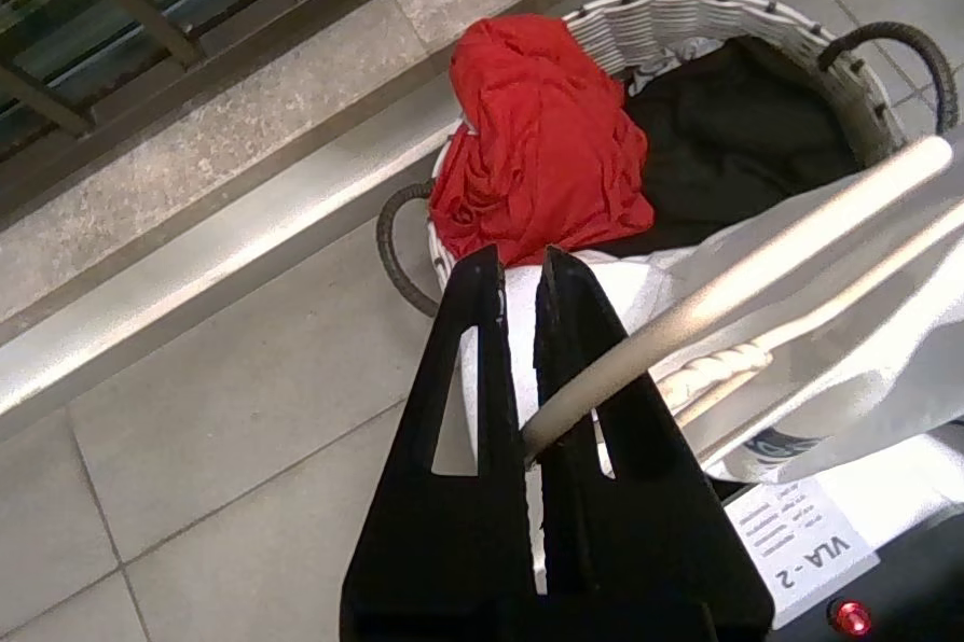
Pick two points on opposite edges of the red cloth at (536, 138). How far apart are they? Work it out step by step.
Physical size ≈ 15.6 cm
Endpoints: (452, 146), (639, 129)
Size in pixels = sqrt((639 - 452)^2 + (146 - 129)^2) = 188 px
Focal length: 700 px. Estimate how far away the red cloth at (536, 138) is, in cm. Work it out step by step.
Depth = focal length * physical size / size in pixels = 700 * 15.6 / 188 = 58.1 cm
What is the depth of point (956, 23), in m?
0.868
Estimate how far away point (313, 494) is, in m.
0.894
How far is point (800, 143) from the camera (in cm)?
55.3
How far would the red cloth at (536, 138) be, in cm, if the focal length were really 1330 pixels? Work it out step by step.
Depth = focal length * physical size / size in pixels = 1330 * 15.6 / 188 = 110.4 cm
